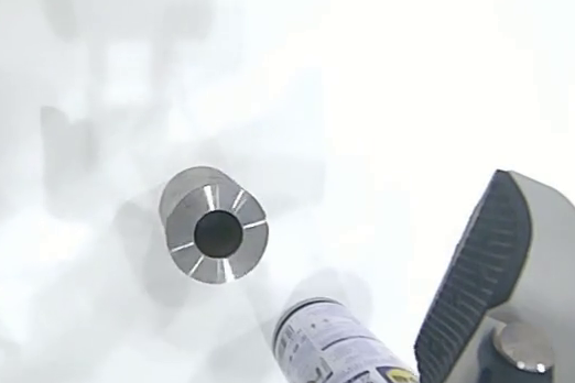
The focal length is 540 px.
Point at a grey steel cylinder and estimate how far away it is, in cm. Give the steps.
Location: (214, 221)
Edges: (165, 235), (264, 211)
Size in pixels = √((264 − 165)² + (235 − 211)²) = 102 px
True size ≈ 3.7 cm
Depth = focal length × true size / size in pixels = 540 × 3.7 / 102 = 19.6 cm
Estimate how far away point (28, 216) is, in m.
0.234
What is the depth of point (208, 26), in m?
0.234
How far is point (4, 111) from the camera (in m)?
0.227
